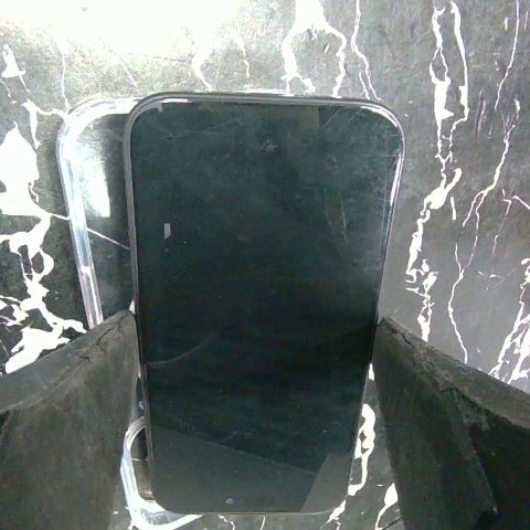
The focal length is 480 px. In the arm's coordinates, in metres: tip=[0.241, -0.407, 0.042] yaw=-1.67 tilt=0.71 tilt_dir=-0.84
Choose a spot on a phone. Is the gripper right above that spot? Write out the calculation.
Phone: at (263, 171)
Spot straight below the gripper: (255, 326)
Error right in the picture ≈ -0.002 m
Error up in the picture ≈ 0.049 m
Picture right, in the arm's axes = (cos(yaw), sin(yaw)) = (cos(-1.67), sin(-1.67)) = (-0.099, -0.995)
Picture up, in the arm's axes = (-sin(yaw), cos(yaw)) = (0.995, -0.099)
Move = error right × picture right + error up × picture up = -0.002 × (-0.099, -0.995) + 0.049 × (0.995, -0.099) = (0.049, -0.003) m
Goal = tip + move = (0.241, -0.407) + (0.049, -0.003) = (0.290, -0.410) m
Distance to move = √(0.049² + (-0.003)²) = 0.049 m
Lined up (within 0.02 m)? 0.049 ≥ 0.02, so no
